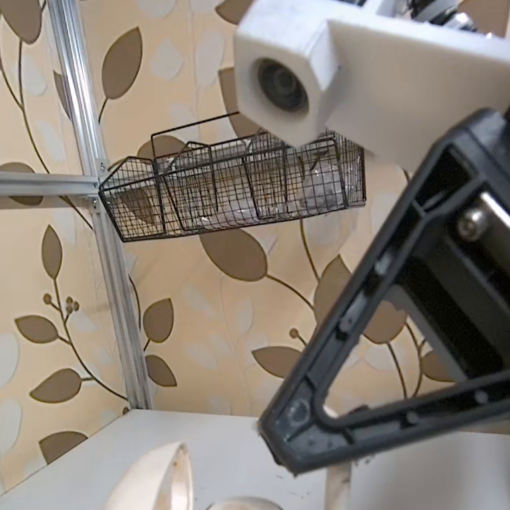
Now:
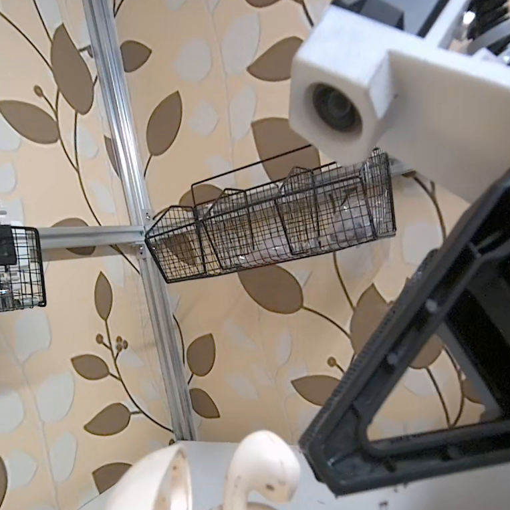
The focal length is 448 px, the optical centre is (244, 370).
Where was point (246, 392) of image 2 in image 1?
[205, 361]
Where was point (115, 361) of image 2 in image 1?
[65, 324]
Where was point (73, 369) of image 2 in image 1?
[18, 331]
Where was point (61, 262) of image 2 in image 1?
[2, 211]
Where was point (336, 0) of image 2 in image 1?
moved
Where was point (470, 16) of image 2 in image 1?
moved
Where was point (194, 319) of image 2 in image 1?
[152, 282]
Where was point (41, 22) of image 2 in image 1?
out of view
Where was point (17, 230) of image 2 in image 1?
out of view
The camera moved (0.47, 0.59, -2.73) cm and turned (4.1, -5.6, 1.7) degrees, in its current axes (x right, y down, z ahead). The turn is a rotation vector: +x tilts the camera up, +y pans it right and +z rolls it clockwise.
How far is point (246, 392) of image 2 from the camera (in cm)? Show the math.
Same point in image 1: (205, 361)
Lens distortion: small
With the camera's turn undone = (205, 361) rotated by (-4.1, 5.6, -1.7) degrees = (249, 394)
Parallax in x = 249 - 246 = 3 px, too small to triangulate
Depth ≈ 91.8 cm
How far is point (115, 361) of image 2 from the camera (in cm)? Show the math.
Same point in image 1: (65, 324)
Lens distortion: small
With the camera's turn undone = (65, 324) rotated by (-4.1, 5.6, -1.7) degrees = (114, 362)
Parallax in x = 114 - 115 = -1 px, too small to triangulate
Depth ≈ 85.8 cm
